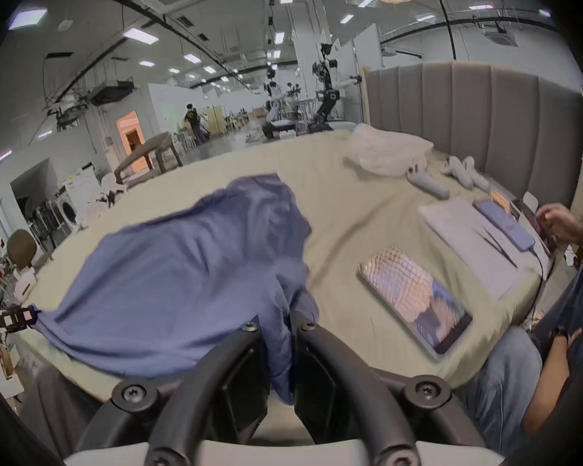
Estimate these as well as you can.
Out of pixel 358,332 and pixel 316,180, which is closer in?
Pixel 358,332
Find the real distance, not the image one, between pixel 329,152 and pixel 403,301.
23.3 inches
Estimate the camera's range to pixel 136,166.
215.8 inches
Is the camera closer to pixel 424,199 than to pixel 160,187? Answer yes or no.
Yes
